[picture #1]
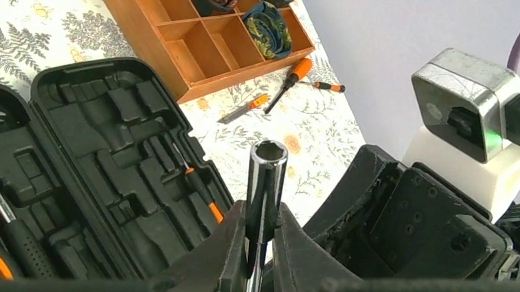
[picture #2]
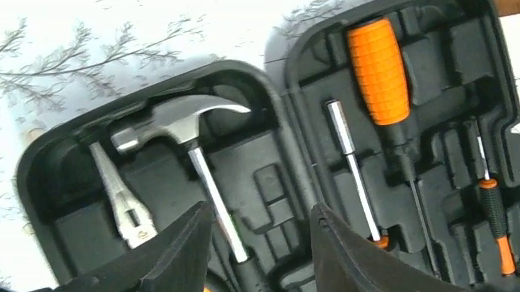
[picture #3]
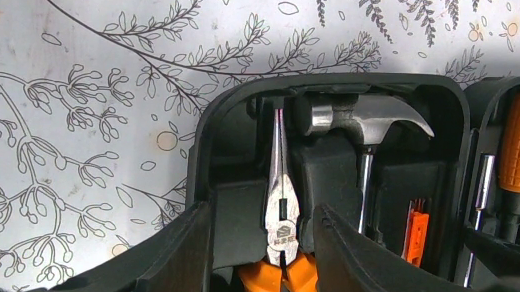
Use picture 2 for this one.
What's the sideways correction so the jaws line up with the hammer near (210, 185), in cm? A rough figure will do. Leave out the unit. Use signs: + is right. -3
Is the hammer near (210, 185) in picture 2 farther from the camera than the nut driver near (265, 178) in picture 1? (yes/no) yes
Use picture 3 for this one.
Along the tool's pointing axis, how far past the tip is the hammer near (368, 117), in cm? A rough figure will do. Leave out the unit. 5
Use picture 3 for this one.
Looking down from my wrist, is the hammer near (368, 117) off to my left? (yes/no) no
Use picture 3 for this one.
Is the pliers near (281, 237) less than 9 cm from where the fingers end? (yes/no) yes
